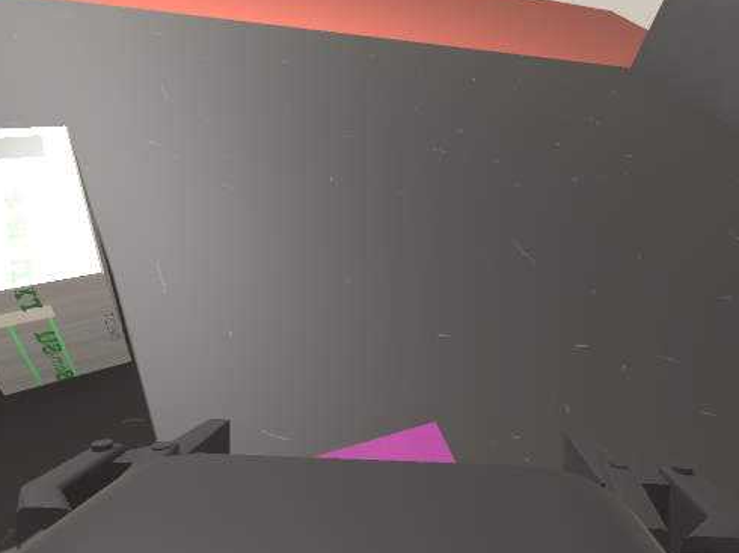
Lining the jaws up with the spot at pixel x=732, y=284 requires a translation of 24 centimeters to the right and 4 centimeters up.
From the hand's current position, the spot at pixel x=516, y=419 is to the right.
